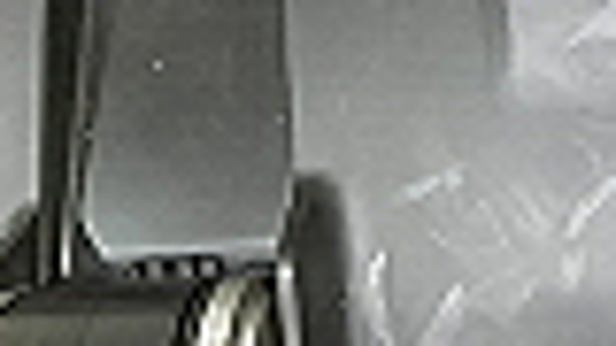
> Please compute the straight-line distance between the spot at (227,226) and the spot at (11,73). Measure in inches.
About 8.1 inches.
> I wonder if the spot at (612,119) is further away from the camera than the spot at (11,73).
Nope.
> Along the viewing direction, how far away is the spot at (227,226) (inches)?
About 18.2 inches.
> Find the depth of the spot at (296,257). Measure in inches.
About 16.3 inches.
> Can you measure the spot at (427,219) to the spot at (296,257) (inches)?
About 3.2 inches.
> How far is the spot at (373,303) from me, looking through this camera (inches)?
About 15.7 inches.
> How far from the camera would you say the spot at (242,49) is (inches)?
About 19.2 inches.
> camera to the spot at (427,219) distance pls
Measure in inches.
About 15.6 inches.
